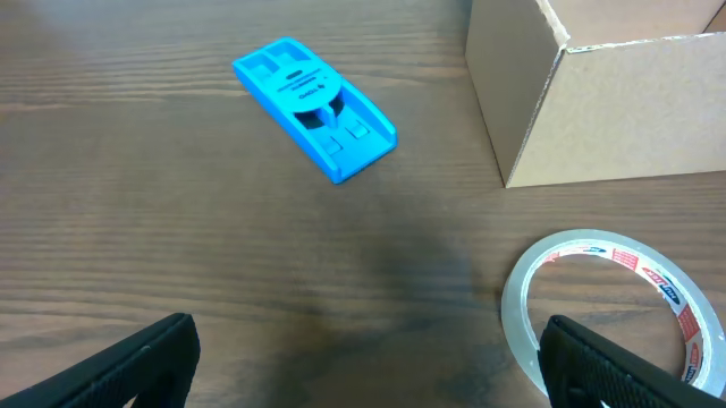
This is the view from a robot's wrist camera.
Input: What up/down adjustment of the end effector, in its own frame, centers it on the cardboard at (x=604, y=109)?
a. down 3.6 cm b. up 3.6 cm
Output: b.
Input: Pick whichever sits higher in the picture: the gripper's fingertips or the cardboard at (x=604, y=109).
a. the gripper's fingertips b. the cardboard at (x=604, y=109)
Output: b.
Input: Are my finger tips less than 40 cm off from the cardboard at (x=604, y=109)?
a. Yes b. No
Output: a.
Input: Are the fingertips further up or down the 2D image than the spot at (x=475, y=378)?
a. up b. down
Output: a.
